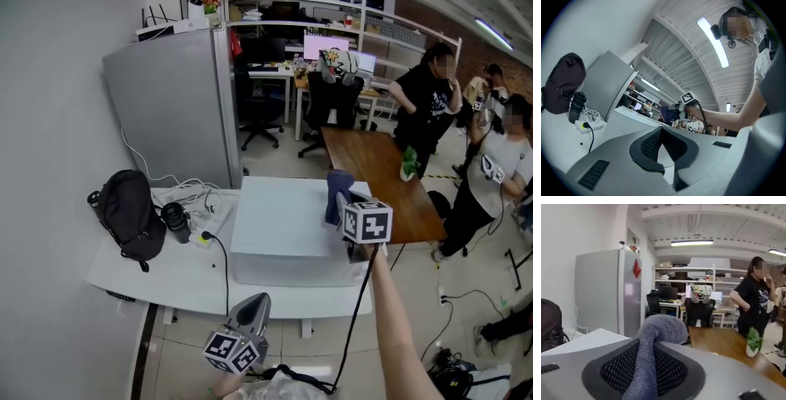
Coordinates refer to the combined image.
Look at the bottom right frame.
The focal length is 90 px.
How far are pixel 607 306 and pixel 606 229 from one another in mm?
1186

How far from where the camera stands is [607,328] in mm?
685

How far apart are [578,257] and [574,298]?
16.64 inches

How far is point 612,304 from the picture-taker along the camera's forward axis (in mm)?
652

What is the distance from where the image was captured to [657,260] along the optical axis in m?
3.602

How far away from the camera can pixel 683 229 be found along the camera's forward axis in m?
2.336

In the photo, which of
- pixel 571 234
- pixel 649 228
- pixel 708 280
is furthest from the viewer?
pixel 708 280

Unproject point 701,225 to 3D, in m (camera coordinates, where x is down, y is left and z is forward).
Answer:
(-2.016, -1.117, 2.061)

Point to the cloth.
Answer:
(647, 360)

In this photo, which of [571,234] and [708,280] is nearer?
[571,234]

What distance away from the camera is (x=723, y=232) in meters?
2.300

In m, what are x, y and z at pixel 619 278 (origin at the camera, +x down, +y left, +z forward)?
(-0.164, 0.314, 0.616)

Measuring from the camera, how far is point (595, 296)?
641mm

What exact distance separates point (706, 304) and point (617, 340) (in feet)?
4.972

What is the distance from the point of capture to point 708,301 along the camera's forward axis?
58.58 inches

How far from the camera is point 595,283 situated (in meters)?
0.622

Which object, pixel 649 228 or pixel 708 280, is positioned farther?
pixel 708 280

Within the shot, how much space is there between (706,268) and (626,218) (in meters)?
2.621
